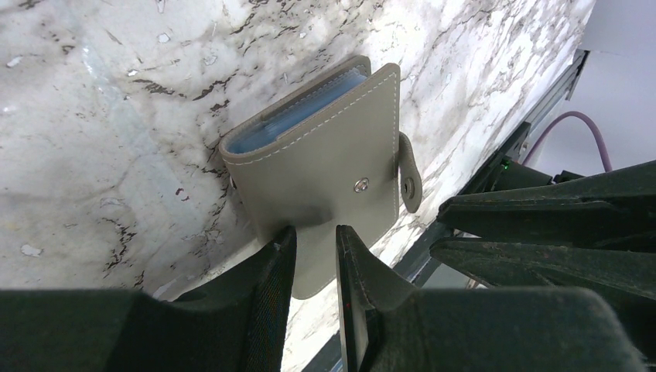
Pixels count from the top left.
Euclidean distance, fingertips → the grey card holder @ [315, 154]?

about 4.2 cm

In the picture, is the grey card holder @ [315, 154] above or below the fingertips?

above

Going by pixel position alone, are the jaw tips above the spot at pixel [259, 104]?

no

